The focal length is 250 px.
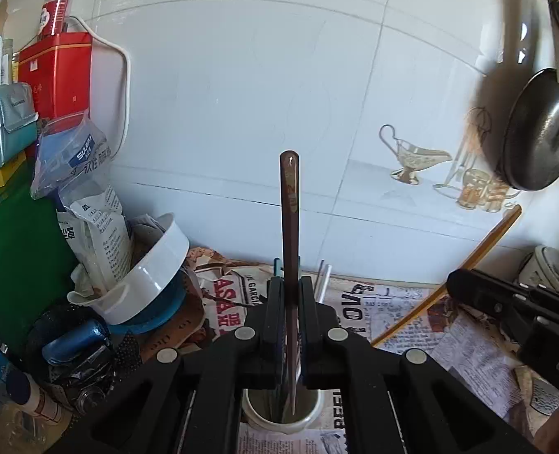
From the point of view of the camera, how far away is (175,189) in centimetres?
38.2

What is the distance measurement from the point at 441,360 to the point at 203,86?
60.7cm

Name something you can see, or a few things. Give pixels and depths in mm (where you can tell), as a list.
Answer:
- green box [8, 260]
- rice cooker [555, 268]
- blue bowl [167, 307]: 336 mm
- white utensil cup [281, 412]: 247 mm
- red tin [57, 75]
- dark brown chopstick [289, 219]

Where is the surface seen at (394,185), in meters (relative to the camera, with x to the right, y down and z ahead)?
(0.175, -0.063, 0.356)

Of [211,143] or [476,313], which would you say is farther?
[476,313]

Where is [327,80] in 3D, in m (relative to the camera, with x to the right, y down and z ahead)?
(0.059, -0.185, 0.278)

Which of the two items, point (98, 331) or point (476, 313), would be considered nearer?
point (98, 331)

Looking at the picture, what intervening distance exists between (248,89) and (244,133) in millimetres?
61

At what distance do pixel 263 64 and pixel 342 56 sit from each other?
0.101 meters

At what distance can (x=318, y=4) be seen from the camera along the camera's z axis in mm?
217

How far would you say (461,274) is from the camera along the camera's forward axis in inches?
4.50

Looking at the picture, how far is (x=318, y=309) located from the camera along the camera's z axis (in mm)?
96

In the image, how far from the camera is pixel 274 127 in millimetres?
321

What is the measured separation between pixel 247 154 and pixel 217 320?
0.269m

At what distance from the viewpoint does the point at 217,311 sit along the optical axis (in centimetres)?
40.9

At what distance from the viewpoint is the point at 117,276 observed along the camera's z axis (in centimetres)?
26.0

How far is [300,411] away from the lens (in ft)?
0.745

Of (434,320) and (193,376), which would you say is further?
(434,320)
